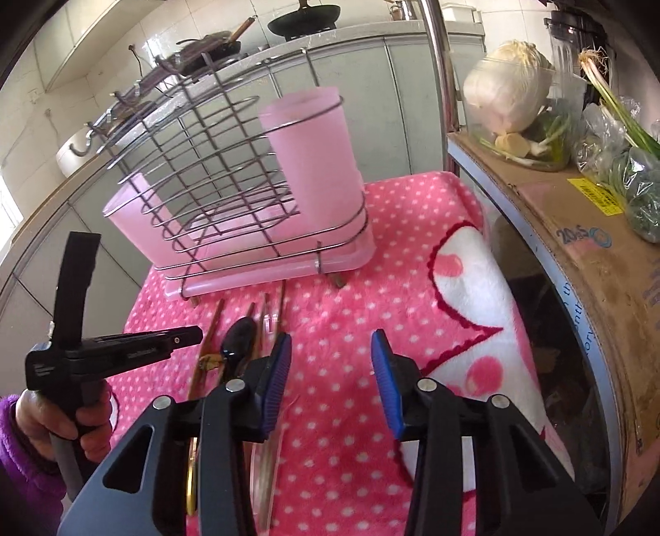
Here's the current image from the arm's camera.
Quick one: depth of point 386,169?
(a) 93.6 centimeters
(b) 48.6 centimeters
(a)

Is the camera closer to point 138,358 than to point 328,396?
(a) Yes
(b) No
(a)

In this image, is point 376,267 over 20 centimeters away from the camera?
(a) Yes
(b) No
(a)

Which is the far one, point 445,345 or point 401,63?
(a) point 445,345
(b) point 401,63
(b)

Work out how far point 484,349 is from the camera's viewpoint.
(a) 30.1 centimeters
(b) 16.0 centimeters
(b)

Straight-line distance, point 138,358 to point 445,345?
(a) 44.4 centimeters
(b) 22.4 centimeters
(b)

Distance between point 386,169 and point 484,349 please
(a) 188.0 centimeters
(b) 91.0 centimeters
(b)

